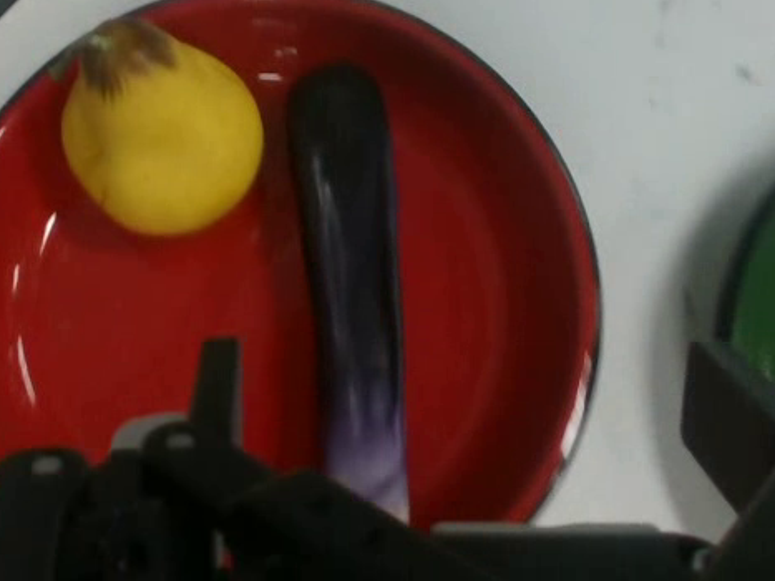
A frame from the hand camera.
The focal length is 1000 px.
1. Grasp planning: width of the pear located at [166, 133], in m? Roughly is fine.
It measures about 0.08 meters.
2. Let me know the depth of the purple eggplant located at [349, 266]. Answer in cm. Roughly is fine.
Somewhere near 37 centimeters.
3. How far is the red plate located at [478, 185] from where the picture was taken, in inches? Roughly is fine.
The red plate located at [478, 185] sits about 16 inches away.
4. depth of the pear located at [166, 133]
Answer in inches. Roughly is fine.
About 14 inches from the camera.
